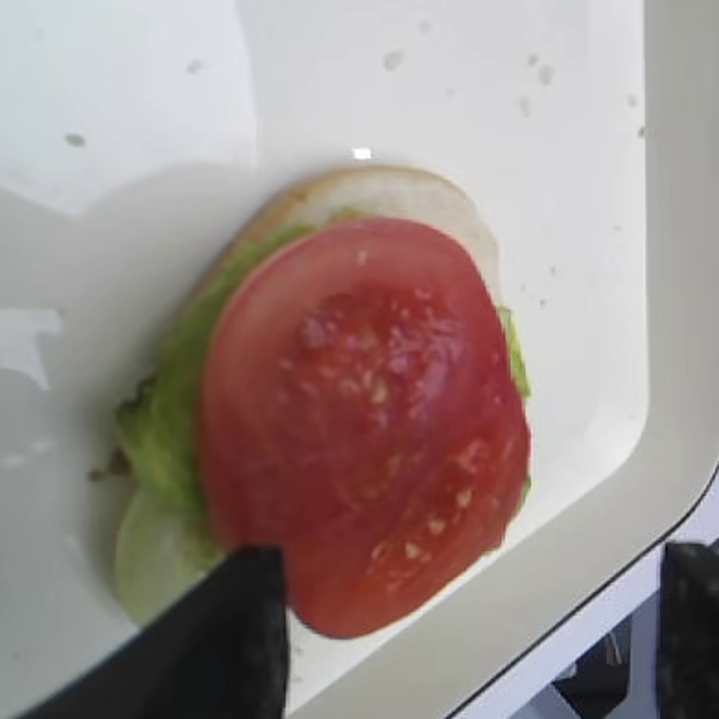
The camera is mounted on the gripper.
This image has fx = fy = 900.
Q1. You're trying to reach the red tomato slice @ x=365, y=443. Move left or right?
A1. Left.

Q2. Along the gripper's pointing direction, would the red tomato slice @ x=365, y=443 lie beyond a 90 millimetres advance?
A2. No.

